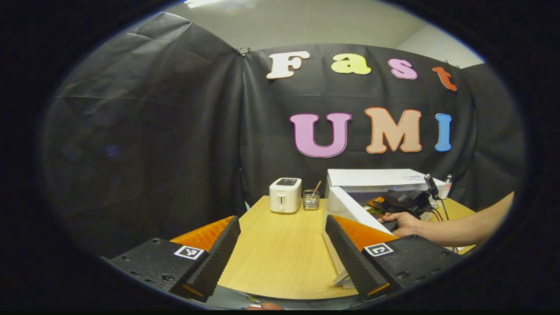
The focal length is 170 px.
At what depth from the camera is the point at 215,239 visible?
0.303 feet

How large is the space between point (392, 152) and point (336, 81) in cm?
53.0

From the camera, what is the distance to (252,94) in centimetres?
85.8

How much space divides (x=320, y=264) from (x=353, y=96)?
858 mm

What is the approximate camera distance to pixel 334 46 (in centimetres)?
70.8

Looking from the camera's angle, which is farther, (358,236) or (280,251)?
(280,251)

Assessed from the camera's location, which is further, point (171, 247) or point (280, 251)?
point (280, 251)

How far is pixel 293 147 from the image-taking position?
0.85m

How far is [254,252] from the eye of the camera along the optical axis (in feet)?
1.43

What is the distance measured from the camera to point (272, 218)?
68.0 cm

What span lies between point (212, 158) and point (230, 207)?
34.2 cm

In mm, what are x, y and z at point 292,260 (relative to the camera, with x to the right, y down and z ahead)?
(37, 348, 392)

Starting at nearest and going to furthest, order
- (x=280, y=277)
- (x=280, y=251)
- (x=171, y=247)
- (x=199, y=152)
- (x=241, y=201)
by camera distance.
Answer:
(x=171, y=247)
(x=280, y=277)
(x=280, y=251)
(x=199, y=152)
(x=241, y=201)

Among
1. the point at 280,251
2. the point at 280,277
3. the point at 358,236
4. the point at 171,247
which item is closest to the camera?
the point at 171,247

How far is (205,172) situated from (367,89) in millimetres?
959

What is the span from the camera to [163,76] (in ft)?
1.42

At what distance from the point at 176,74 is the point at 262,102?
0.49 metres

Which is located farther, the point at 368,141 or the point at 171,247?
the point at 368,141

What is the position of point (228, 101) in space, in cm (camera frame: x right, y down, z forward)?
(-28.0, -34.3, 80.7)

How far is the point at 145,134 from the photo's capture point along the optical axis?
417 mm

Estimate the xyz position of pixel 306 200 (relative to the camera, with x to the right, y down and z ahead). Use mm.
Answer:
(132, 239, 777)

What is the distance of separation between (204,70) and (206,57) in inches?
3.73

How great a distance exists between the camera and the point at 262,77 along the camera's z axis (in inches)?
32.64
